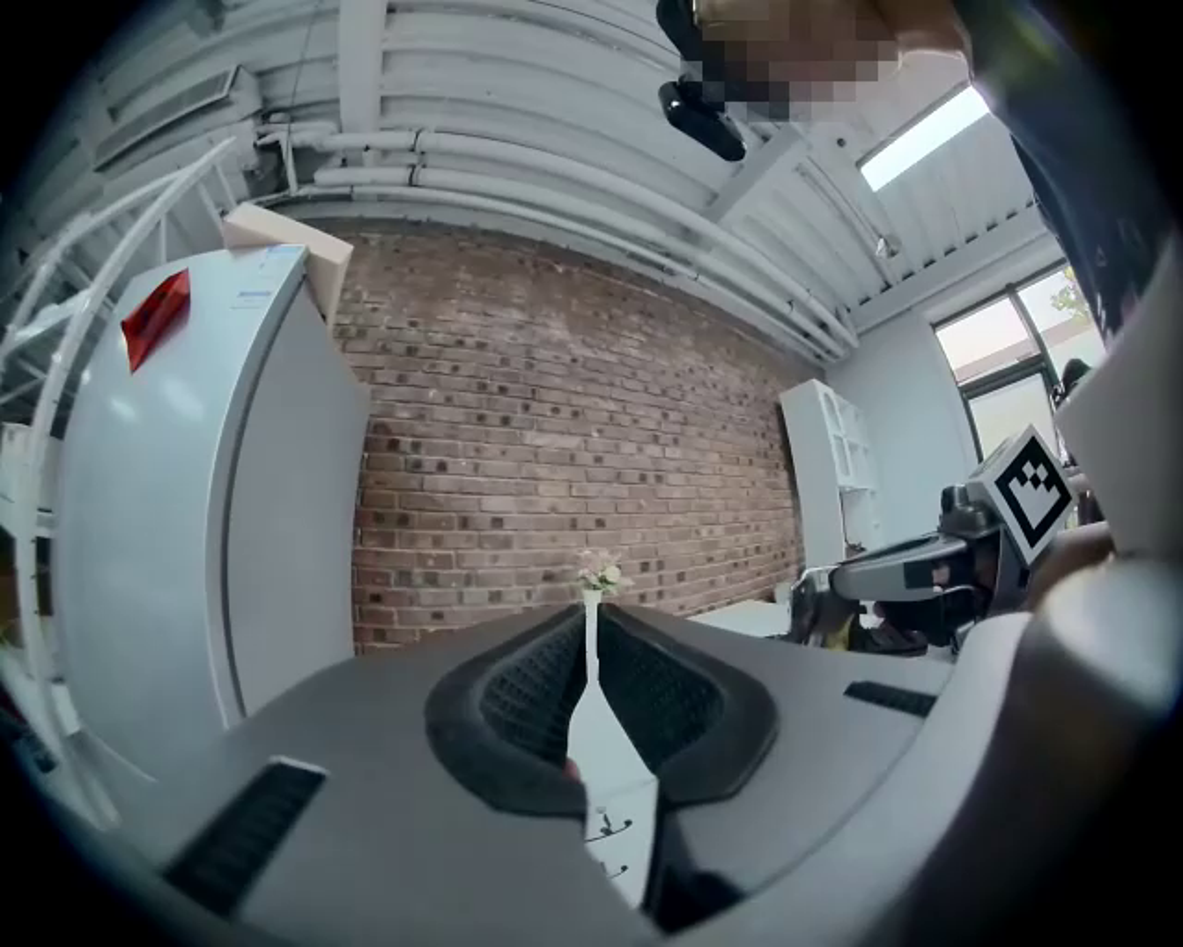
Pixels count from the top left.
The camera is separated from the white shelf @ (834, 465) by 138.1 centimeters.
